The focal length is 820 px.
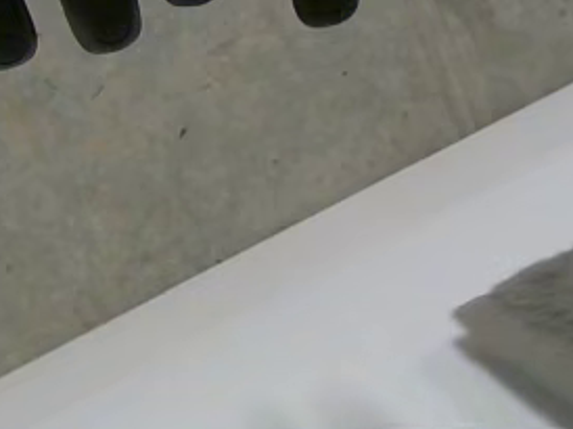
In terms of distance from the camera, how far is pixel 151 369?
48.3cm

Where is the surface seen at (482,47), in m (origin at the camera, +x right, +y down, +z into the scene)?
(0.156, -0.133, 0.654)

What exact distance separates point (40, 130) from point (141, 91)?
0.076 m

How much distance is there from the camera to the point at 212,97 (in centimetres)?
61.6

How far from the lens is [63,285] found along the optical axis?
613mm

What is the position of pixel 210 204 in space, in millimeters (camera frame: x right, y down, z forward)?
(-57, -7, 627)

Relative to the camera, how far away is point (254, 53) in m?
0.619

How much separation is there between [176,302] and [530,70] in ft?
1.110

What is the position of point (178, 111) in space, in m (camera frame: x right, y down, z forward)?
(-0.078, -0.074, 0.614)

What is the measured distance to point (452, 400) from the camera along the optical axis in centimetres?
30.8

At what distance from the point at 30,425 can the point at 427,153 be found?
0.359 meters

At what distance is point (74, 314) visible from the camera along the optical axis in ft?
2.021

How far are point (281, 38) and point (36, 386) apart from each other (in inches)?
11.88

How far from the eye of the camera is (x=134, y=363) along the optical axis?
1.654 feet

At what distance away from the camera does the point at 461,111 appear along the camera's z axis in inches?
25.88

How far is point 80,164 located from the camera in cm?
60.4
